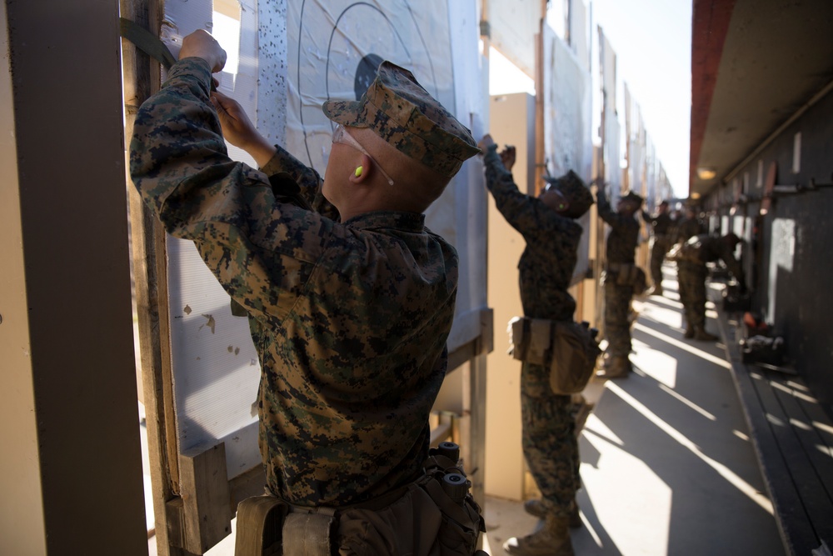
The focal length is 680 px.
what's the real distance the camouflage patrol cap at pixel (406, 121) to the point at (283, 75)
I need it in cm. Return JSON.

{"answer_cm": 40.7}

What is the distance between the camera and the camouflage patrol cap at pixel (406, 121) in cm? Return JSON.

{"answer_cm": 113.8}

What depth does the camera see the camouflage utility uniform at pixel (310, 302) at in cm? Return JSON.

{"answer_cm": 104.6}

Is the clear safety glasses at less than 200 cm from the camera? Return JSON.

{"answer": true}

Camera-to-point at (14, 14) range in cm? Return JSON.

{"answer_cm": 101.0}

please estimate depth for the point at (192, 266)
I need it in cm. Return JSON.

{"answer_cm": 126.4}

Which object, the point at (47, 254) or the point at (283, 75), has more distance to the camera? Return JSON.

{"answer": "point at (283, 75)"}

How far off is the camouflage utility uniform at pixel (310, 302) from the clear safety glasses at pixel (356, 145) in cm? Return JSON.

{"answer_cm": 30.5}

